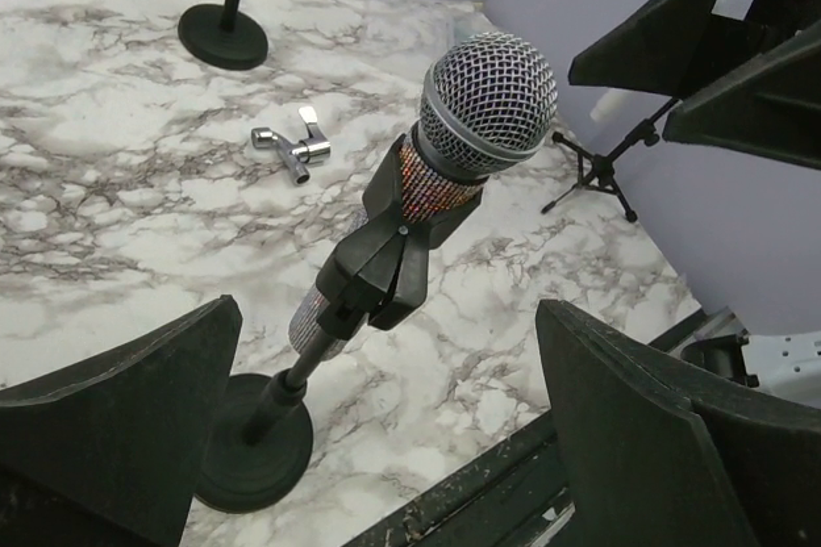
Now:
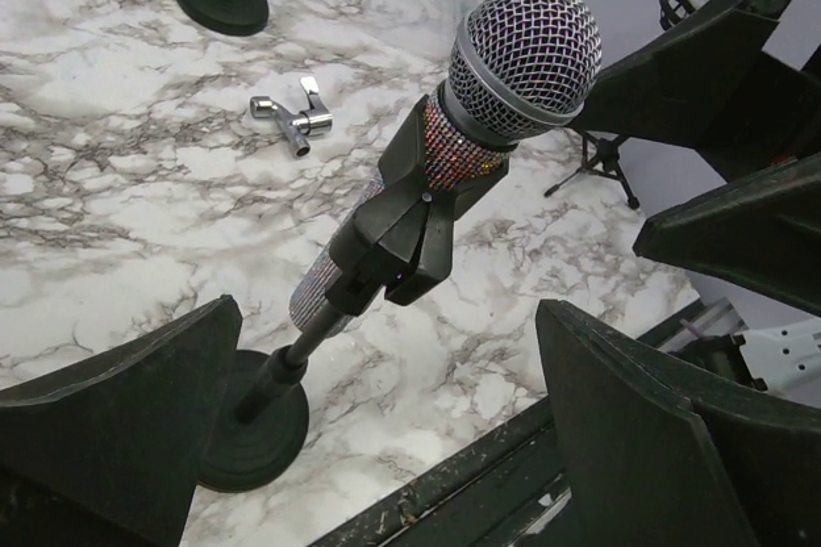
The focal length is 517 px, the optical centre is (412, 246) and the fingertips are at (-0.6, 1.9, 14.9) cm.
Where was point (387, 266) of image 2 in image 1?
[368, 295]
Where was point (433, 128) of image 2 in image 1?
[408, 165]
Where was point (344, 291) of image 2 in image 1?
[334, 317]
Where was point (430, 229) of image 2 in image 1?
[406, 260]
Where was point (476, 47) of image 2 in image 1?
[441, 95]
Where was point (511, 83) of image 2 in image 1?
[472, 126]
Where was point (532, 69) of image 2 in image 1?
[490, 113]
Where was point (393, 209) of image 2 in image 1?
[371, 242]
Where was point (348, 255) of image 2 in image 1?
[331, 286]
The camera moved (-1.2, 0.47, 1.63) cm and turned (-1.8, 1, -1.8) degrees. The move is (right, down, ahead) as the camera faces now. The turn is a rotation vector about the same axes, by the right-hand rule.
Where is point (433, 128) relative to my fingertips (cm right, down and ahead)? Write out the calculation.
In image 1: (408, 165)
Lens distortion: small
Corrected for the turn = (408, 165) rotated by (1.8, -1, 1.8) degrees = (402, 148)
Parallax in x = 402 - 433 = -31 px
Pixels from centre = 402 - 412 = -10 px
Depth = (focal length * move right - pixels from centre * move ahead) / parallax = (517 * (-1.2) - (-10) * 1.63) / (-31) = (-620.4 - (-16.3)) / (-31) = -604.1 / (-31) = 19.5 cm
Right of the camera = (x - centre x) * depth / focal length = (433 - 412) * 19.5 / 517 = 0.8 cm
Down from the camera = (y - centre y) * depth / focal length = (128 - 246) * 19.5 / 517 = -4.5 cm
From the fingertips = (right, down, depth) - fingertips = (0.8, -4.5, 19.5) - (-0.6, 1.9, 14.9) = (1.4, -6.4, 4.6) cm
Between the fingers? no
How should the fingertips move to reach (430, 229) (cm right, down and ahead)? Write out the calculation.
In image 1: (406, 260)
Lens distortion: small
Corrected for the turn = (406, 260) rotated by (1.8, -1, 1.8) degrees = (397, 243)
Parallax in x = 397 - 430 = -33 px
Pixels from centre = 397 - 412 = -15 px
Depth = (focal length * move right - pixels from centre * move ahead) / parallax = (517 * (-1.2) - (-15) * 1.63) / (-33) = (-620.4 - (-24.45)) / (-33) = -595.95 / (-33) = 18.1 cm
Right of the camera = (x - centre x) * depth / focal length = (430 - 412) * 18.1 / 517 = 0.6 cm
Down from the camera = (y - centre y) * depth / focal length = (229 - 246) * 18.1 / 517 = -0.6 cm
From the fingertips = (right, down, depth) - fingertips = (0.6, -0.6, 18.1) - (-0.6, 1.9, 14.9) = (1.2, -2.5, 3.2) cm
Between the fingers? no
